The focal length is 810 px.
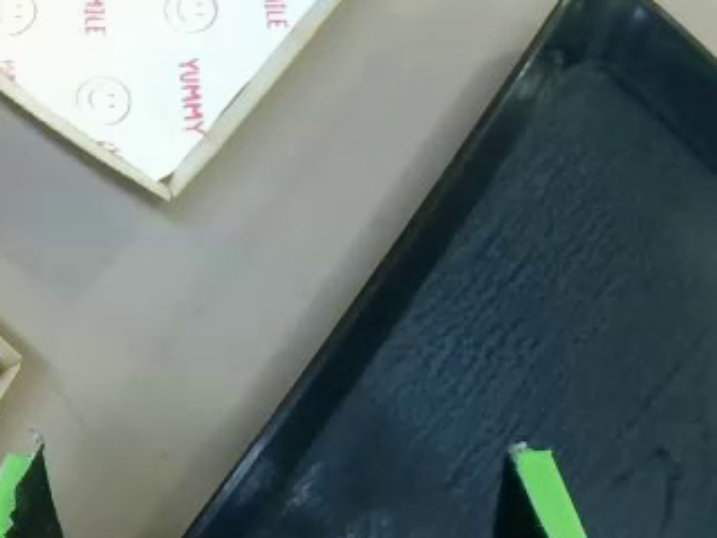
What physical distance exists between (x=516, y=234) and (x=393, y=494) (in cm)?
9.5

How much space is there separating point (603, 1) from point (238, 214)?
151 mm

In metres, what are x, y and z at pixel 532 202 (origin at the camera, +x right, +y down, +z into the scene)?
(0.060, -0.022, 0.276)

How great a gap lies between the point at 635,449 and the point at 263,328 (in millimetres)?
138

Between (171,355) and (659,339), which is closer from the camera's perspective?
(171,355)

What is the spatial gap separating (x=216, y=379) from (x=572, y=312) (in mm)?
122

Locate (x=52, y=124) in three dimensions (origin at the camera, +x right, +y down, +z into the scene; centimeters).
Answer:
(-9.3, -4.4, 23.3)

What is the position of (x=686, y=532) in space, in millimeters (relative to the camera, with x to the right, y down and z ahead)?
(123, 97, 275)

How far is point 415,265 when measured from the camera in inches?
9.82

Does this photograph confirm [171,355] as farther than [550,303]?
No

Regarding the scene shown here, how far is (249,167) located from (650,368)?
158 mm

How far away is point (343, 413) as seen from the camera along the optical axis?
0.820 ft

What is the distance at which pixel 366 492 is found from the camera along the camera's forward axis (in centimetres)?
24.8

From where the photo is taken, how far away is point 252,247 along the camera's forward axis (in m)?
0.254

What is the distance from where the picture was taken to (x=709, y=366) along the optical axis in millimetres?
286

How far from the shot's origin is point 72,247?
23.9cm

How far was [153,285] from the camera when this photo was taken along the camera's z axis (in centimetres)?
24.5

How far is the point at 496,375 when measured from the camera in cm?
26.4

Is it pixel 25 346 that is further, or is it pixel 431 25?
pixel 431 25

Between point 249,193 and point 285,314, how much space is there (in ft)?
0.131

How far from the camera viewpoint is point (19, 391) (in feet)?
0.758
